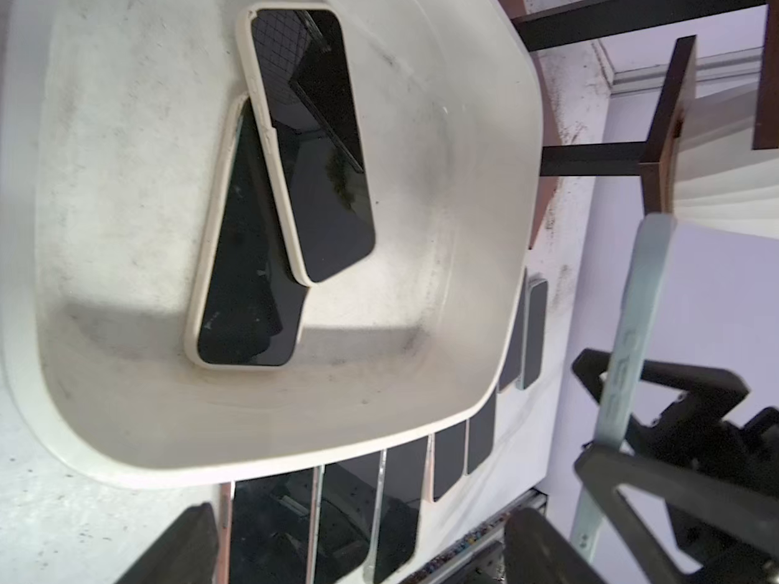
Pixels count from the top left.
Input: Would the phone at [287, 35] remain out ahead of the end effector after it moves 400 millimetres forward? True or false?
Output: false
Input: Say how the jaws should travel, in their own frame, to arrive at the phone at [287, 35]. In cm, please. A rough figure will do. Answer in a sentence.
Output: In the end effector's own frame, reaching the phone at [287, 35] takes a move of 5 centimetres to the left, 10 centimetres up and 23 centimetres forward.
